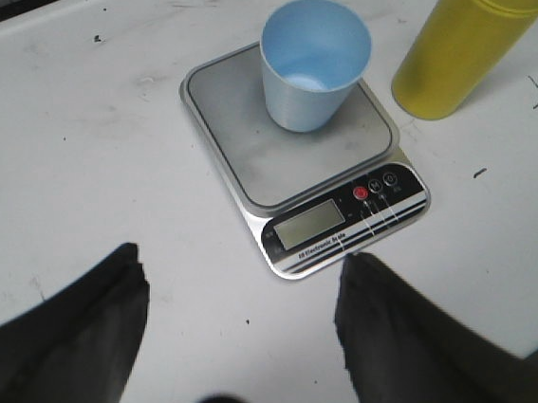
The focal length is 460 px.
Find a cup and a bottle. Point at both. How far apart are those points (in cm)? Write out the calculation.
Cup: at (314, 39), depth ≈ 34.9 cm
Bottle: at (488, 6), depth ≈ 30.2 cm
Offset across the image ≈ 10.5 cm
Depth offset = 34.9 - 30.2 = 4.7 cm
Distance = √(offset across the image² + depth offset²) = √(10.5² + 4.7²) = 11.5 cm
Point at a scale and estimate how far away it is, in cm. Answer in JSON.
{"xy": [323, 192], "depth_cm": 37.8}
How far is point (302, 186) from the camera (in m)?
0.364
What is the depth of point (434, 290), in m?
0.373
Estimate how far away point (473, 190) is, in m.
0.408
